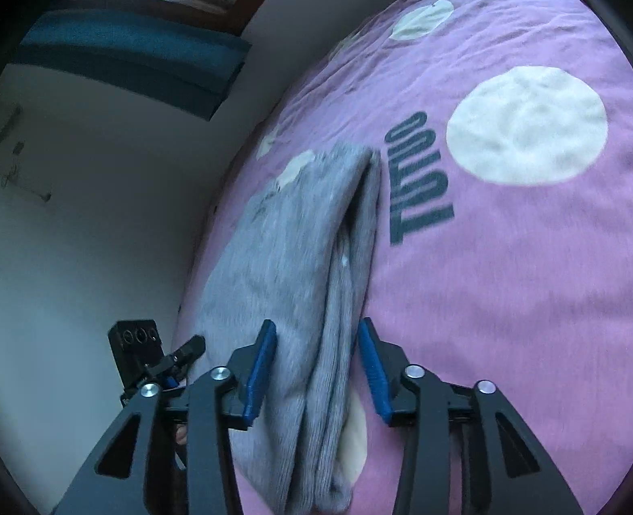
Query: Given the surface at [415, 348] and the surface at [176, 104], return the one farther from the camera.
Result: the surface at [176, 104]
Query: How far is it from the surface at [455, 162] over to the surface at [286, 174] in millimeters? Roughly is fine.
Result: 218 millimeters
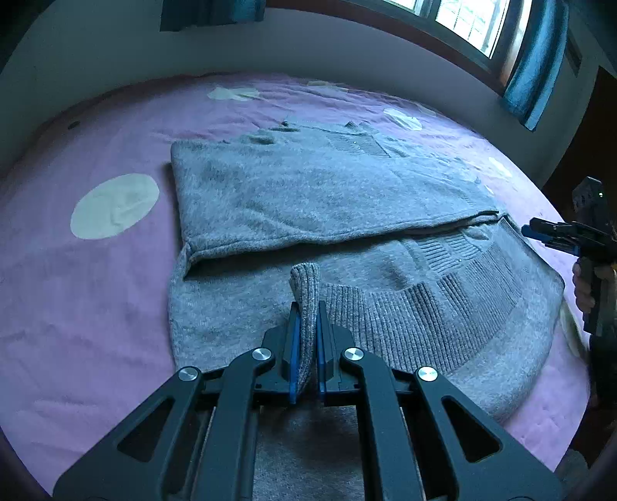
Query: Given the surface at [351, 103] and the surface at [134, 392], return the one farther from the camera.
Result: the surface at [351, 103]
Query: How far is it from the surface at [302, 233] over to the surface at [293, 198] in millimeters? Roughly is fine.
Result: 43 millimeters
